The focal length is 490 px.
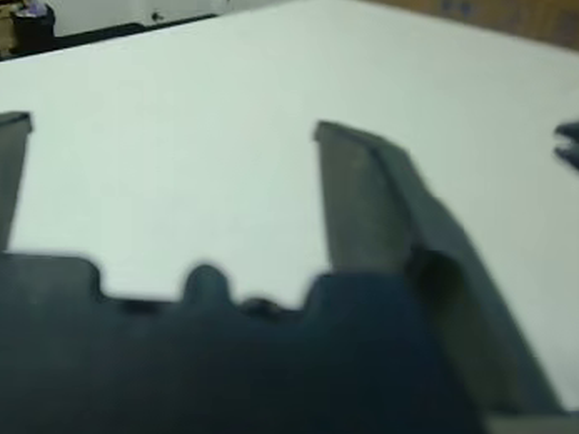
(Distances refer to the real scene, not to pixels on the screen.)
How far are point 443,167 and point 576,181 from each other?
109 millimetres

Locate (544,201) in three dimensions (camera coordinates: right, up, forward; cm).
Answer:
(19.7, 1.5, 44.6)

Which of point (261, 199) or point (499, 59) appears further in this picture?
point (499, 59)

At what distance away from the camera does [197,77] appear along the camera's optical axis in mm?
561

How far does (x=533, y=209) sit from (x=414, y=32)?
17.45 inches

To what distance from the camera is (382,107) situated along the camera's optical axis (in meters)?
0.555

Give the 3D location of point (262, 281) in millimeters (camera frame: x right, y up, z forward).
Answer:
(-17, -41, 320)

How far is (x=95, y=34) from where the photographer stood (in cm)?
281.8

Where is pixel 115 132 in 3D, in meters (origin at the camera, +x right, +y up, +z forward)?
(-0.161, 0.079, 0.439)

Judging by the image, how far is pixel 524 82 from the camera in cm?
65.9

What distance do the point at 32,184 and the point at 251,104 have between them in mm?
248

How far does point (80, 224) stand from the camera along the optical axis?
33.1 centimetres

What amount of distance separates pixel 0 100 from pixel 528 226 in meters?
0.486

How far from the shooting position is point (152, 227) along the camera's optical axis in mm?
341

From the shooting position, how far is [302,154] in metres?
0.452

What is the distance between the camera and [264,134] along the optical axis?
1.555 feet

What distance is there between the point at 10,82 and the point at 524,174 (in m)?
0.517

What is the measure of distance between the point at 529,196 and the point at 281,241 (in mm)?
217

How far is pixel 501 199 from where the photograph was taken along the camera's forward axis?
1.440 feet
